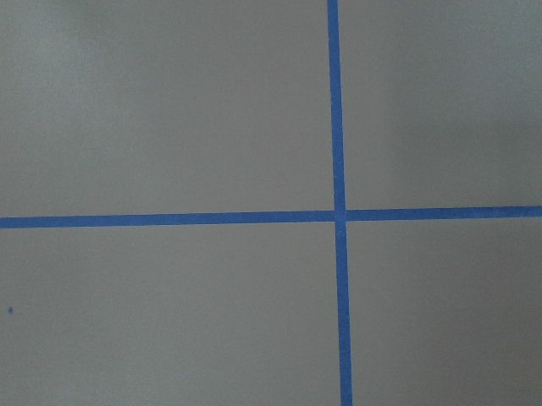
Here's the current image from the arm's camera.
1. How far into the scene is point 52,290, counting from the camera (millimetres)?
358
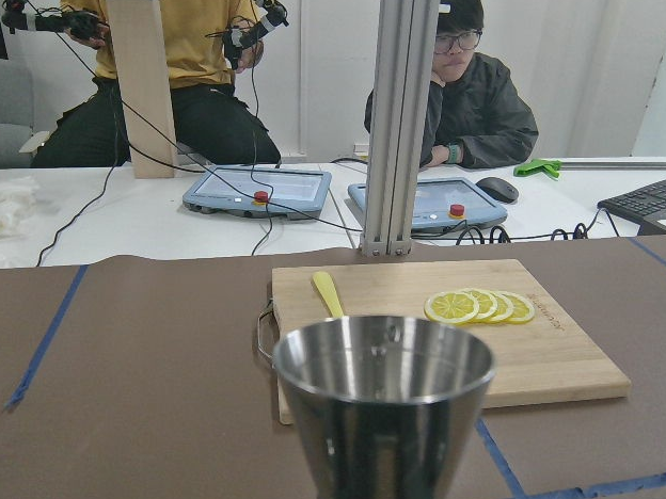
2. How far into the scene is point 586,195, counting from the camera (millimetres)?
1208
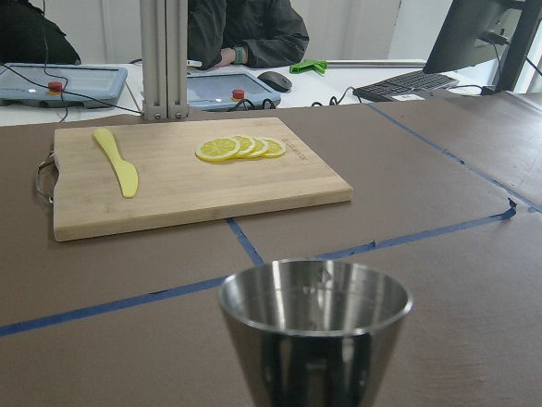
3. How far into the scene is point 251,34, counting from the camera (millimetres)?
1428
